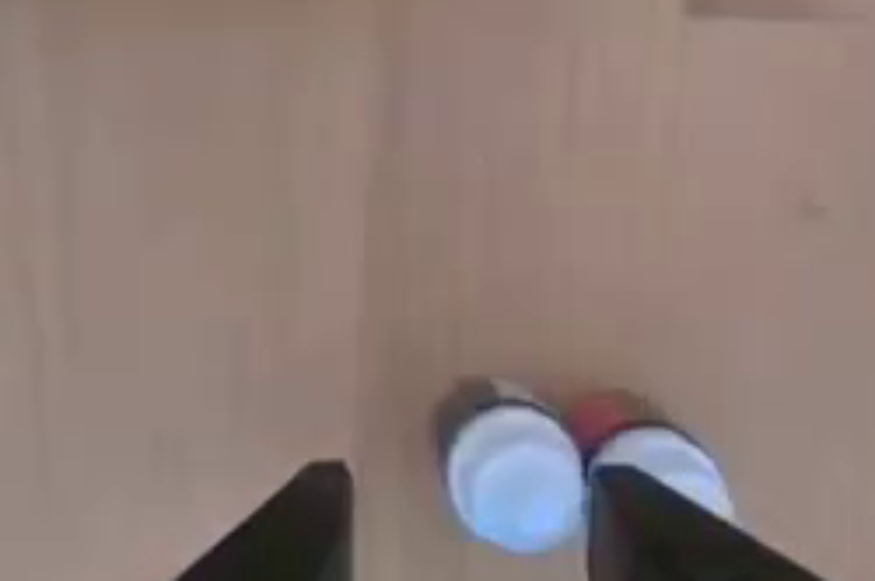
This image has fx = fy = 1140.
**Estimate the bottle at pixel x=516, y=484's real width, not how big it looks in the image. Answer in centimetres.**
1.7 centimetres

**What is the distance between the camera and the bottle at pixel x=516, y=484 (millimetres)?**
148 millimetres

